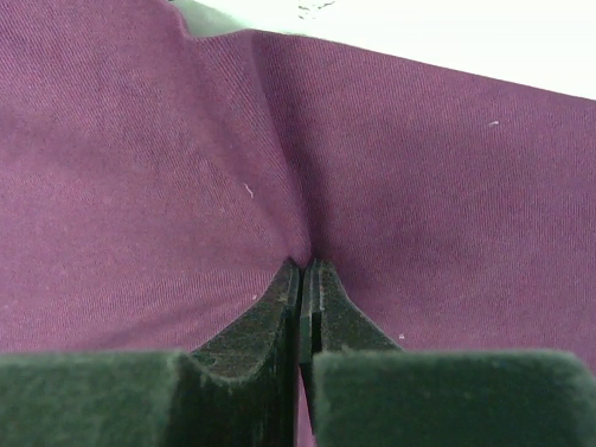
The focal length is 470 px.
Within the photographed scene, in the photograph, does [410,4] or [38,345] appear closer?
[410,4]

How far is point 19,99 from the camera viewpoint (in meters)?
0.133

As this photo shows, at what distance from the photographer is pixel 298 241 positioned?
0.468 ft

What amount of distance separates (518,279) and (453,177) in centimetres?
4.1

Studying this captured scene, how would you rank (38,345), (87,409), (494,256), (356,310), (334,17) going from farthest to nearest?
(38,345), (494,256), (334,17), (356,310), (87,409)

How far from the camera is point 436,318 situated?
0.151 meters

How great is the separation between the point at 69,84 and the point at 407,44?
0.093m

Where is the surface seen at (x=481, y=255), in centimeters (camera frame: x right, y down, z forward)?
(5.7, 1.0, 14.2)

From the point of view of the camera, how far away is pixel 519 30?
11.9cm

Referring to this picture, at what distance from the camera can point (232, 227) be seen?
0.472ft

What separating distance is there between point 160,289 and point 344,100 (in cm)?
8.3

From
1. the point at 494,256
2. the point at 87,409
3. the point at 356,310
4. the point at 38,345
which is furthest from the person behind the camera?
the point at 38,345

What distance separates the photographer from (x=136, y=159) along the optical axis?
138 mm

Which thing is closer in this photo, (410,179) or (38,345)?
(410,179)

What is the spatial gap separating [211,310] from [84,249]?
0.044 metres

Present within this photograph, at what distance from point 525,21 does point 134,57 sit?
0.347ft

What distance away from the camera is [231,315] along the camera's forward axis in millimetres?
155

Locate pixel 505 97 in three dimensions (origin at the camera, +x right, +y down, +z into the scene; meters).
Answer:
(0.058, -0.035, 0.126)

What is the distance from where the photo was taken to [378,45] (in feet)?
0.403

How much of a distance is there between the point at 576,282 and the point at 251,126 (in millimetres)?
112

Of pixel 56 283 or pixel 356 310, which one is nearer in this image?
pixel 356 310

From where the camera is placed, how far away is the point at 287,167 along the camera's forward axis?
0.135 metres

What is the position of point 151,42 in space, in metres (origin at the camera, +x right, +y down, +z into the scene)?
(-0.039, -0.049, 0.126)
